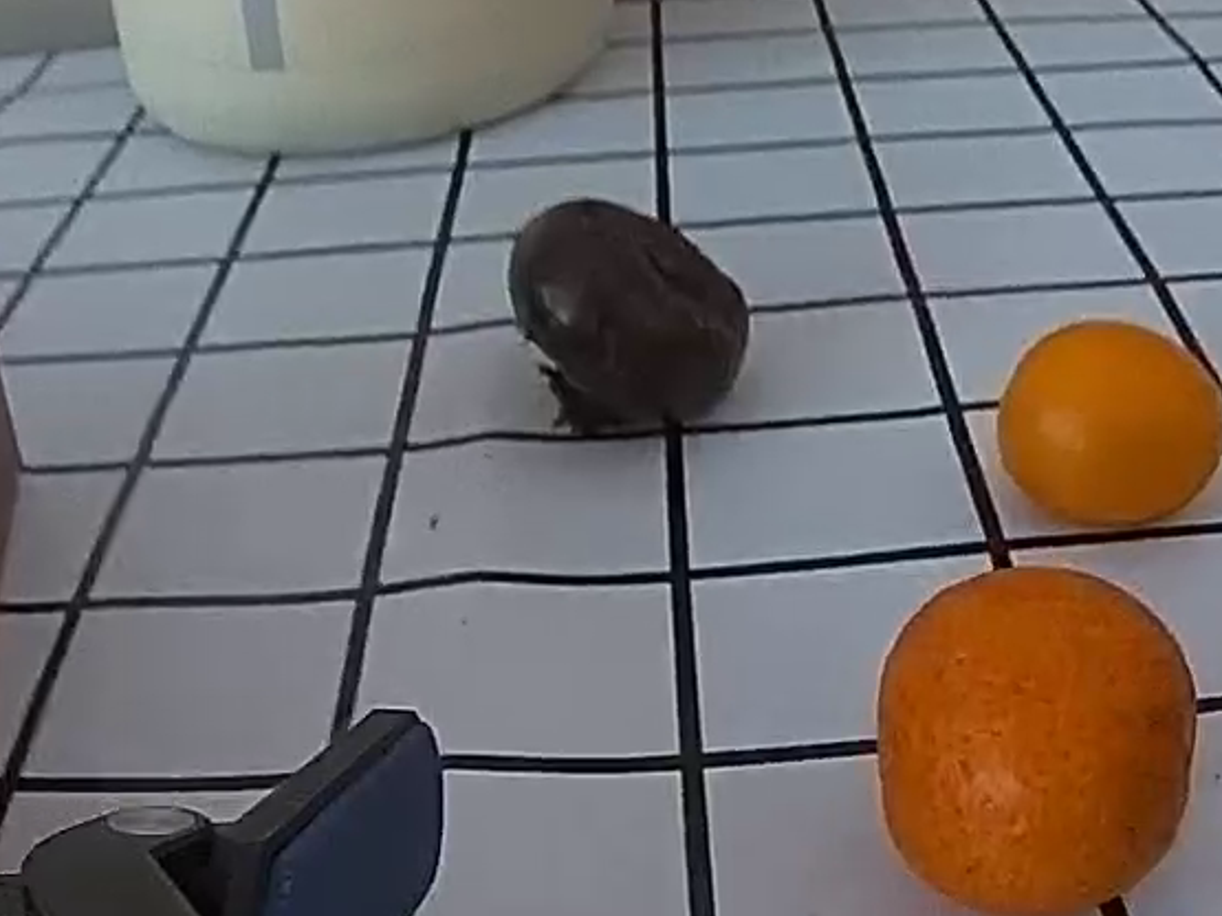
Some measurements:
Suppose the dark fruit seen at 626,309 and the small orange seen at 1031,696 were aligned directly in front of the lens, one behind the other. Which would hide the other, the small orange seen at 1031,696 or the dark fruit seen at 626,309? the small orange
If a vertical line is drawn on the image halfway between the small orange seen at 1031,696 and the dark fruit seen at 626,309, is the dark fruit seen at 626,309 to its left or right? left
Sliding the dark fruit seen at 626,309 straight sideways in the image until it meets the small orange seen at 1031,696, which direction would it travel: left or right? right
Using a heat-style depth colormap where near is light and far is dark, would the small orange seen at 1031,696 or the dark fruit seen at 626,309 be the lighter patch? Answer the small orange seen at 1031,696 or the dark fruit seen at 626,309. the small orange
